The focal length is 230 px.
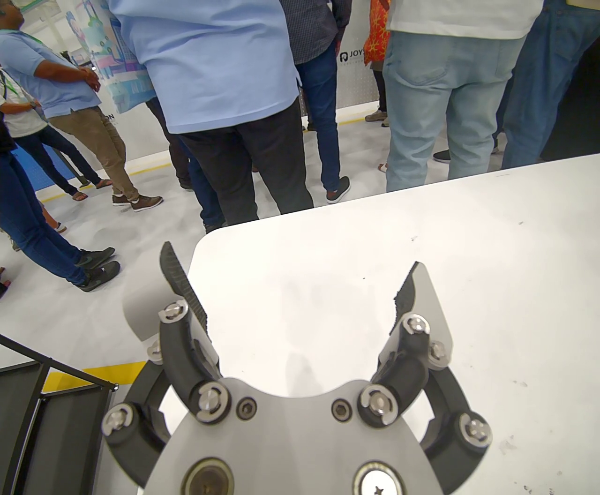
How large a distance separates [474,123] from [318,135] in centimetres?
81.3

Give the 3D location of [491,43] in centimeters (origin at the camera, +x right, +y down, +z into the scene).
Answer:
(51.4, -54.0, 50.5)

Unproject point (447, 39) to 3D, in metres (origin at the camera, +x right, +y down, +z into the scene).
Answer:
(0.387, -0.532, 0.504)

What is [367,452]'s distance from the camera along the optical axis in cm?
5.1

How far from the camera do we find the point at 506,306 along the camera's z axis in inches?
10.20

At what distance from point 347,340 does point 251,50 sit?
0.65 m

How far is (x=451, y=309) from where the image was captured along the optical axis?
0.888ft

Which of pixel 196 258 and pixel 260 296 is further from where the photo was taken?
pixel 196 258

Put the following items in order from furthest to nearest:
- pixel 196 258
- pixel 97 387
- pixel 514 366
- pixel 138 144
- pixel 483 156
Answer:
pixel 138 144, pixel 97 387, pixel 483 156, pixel 196 258, pixel 514 366

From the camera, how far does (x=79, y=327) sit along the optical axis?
121.4 centimetres

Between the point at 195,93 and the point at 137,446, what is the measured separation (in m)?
0.70

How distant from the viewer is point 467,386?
0.21m

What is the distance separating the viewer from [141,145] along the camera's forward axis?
102.66 inches

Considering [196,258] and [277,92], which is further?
[277,92]

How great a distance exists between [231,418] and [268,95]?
695 millimetres

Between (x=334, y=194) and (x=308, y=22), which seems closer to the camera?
(x=308, y=22)

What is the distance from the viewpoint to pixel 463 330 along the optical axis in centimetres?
25.2

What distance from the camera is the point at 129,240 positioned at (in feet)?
5.60

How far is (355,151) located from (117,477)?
2.48 meters

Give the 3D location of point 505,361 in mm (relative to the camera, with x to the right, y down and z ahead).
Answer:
(227, 115, 222)

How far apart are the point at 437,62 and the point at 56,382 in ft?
6.44

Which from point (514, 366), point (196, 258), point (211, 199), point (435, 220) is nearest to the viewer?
point (514, 366)

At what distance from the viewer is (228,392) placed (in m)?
0.06
